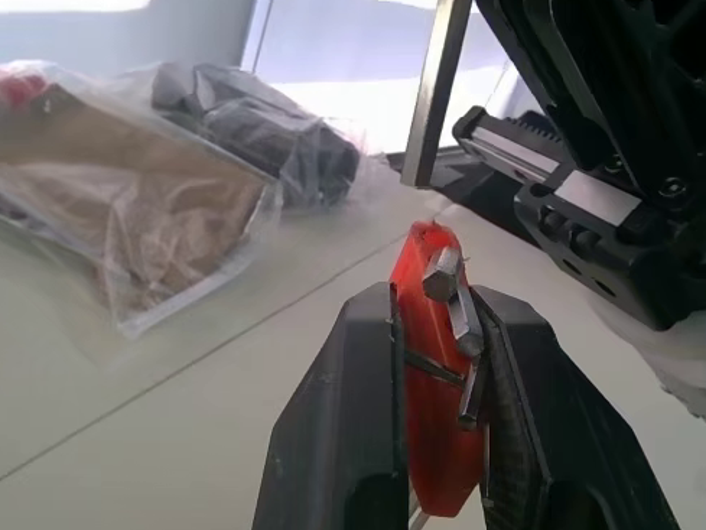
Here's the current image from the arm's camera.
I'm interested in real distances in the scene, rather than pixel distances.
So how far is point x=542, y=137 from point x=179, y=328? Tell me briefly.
Close to 11.7 inches.
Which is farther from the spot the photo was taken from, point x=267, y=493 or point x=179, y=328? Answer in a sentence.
I think point x=179, y=328.
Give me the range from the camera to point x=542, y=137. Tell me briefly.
Maybe 5.2 inches.
